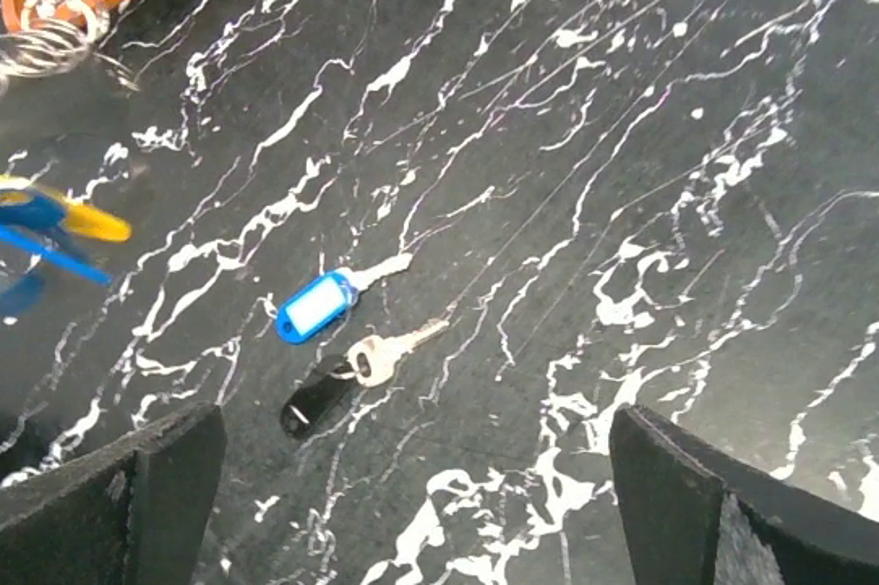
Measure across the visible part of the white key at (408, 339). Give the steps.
Actual span ≈ 5.1 cm
Opposite edges: (354, 372), (441, 320)
Apparent span = √((441 - 354)² + (372 - 320)²) = 101 px
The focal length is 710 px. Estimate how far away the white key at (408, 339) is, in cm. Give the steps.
Depth = focal length · actual span / apparent span = 710 · 5.1 / 101 = 35.9 cm
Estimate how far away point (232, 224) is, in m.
0.41
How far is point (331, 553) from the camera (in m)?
0.33
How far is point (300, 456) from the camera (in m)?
0.35
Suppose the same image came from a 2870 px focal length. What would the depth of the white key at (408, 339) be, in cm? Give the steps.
Depth = focal length · actual span / apparent span = 2870 · 5.1 / 101 = 144.9 cm
